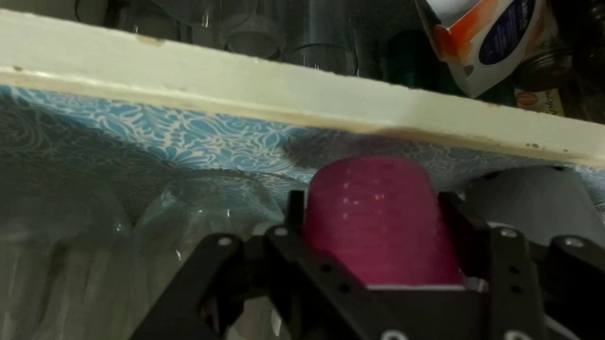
[INFO] distance camera to pixel (23, 235): 18.9cm
[INFO] the grey vessel at (529, 203) range from camera: 19.6cm
[INFO] line length the grey vessel at (529, 203) to the pink cup at (377, 226): 11.8cm
[INFO] measured depth of the pink cup at (377, 226): 13.2cm
[INFO] farther object (pixel (290, 135) | the shelf at (227, 78)): Pixel (290, 135)
[INFO] pixel (331, 132) or pixel (547, 186) in front: Pixel (331, 132)
[INFO] pixel (543, 237) observed depth: 18.6cm
